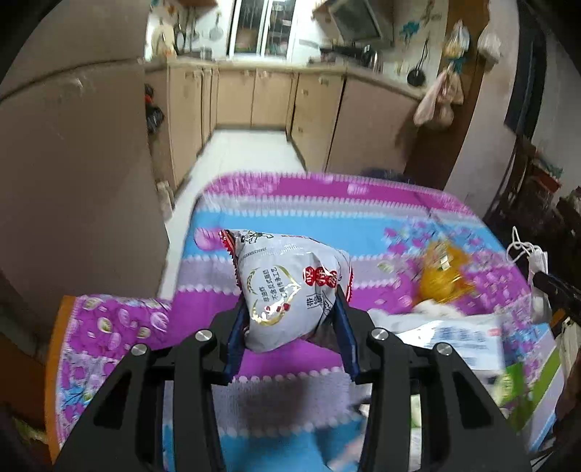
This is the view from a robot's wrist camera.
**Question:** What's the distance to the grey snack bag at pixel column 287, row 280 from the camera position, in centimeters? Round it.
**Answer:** 10

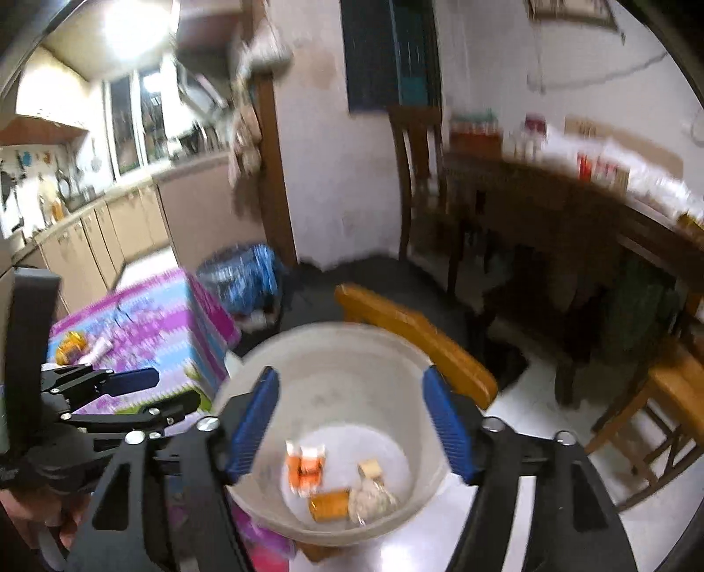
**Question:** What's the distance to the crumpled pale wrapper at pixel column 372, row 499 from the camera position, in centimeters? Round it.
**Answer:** 29

